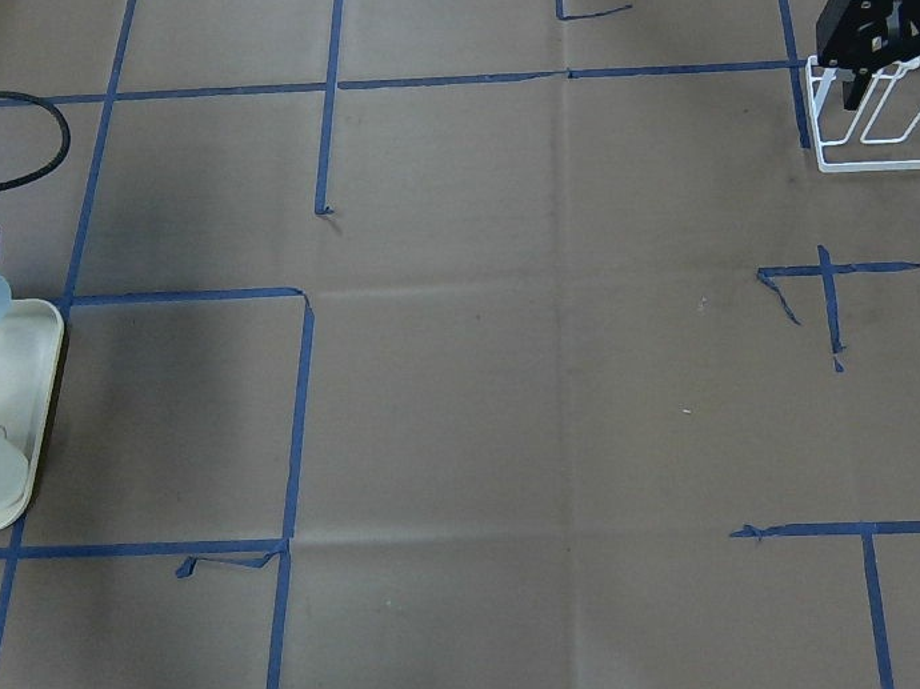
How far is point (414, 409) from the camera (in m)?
0.84
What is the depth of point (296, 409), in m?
0.84
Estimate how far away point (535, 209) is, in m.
0.92
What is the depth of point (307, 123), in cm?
97.9
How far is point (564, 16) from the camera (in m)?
1.01
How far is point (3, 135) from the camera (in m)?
0.99
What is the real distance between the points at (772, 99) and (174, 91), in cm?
63.2
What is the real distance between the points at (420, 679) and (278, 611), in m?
0.13
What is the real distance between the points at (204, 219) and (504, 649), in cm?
51.4
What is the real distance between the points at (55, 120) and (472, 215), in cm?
47.7
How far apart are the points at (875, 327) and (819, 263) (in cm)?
7.8
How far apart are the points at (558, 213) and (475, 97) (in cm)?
16.7
